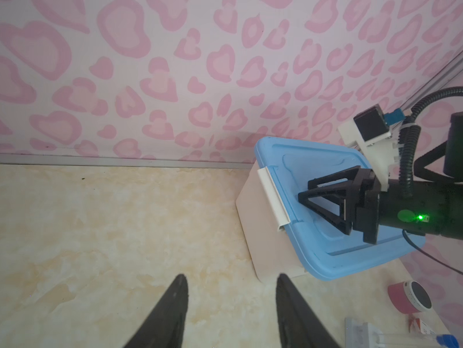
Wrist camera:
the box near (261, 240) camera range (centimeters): 37.4
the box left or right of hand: right
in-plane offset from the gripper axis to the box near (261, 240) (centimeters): right: 6.2, down: 18.7
